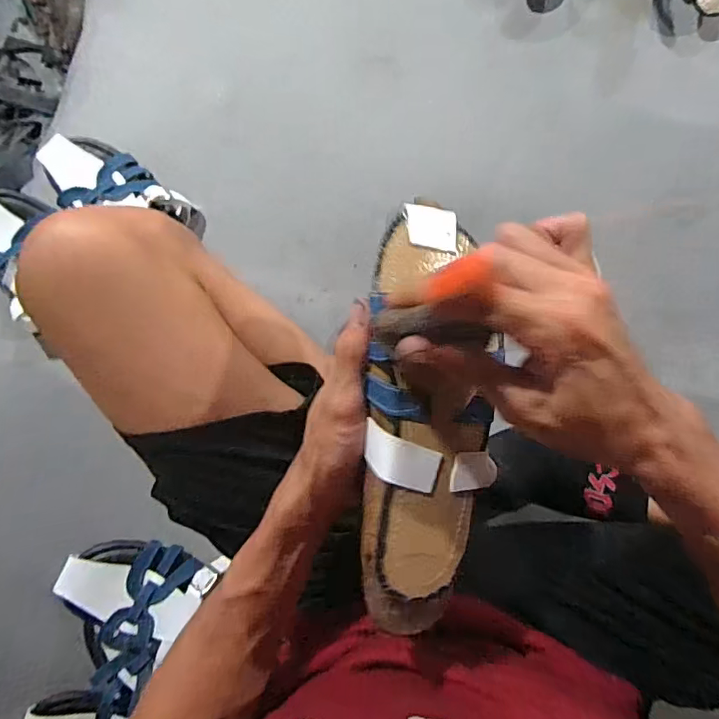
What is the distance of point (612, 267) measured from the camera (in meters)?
0.674

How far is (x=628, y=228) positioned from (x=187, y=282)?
603mm

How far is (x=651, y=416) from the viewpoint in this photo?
0.228 m

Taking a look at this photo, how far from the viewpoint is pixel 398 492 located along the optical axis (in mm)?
297

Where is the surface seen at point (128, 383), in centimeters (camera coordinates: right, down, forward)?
(-16.2, 1.4, 38.3)

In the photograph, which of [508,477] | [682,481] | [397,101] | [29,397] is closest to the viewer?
[682,481]

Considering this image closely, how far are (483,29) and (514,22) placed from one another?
4.5 cm

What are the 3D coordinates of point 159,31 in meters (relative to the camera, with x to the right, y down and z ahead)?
(-0.268, -0.455, 0.680)

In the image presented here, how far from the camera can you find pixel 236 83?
705 millimetres

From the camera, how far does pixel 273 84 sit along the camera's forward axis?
0.715 meters

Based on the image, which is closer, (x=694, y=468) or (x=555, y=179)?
(x=694, y=468)

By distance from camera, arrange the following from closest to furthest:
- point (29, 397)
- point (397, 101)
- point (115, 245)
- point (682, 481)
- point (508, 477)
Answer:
point (682, 481) < point (115, 245) < point (508, 477) < point (29, 397) < point (397, 101)

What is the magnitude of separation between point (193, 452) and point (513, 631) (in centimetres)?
28.9

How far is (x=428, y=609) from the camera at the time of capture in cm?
31.5

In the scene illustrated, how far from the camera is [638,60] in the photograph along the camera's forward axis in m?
0.591

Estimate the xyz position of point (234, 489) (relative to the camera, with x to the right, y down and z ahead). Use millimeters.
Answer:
(-96, 102, 427)

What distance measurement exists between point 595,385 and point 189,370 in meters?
0.288

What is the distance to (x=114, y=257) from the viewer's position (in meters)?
0.357

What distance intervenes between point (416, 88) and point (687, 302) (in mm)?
508

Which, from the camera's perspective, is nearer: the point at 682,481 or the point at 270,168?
the point at 682,481

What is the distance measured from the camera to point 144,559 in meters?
0.650

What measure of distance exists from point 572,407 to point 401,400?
0.348 ft

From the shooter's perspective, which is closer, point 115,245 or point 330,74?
point 115,245
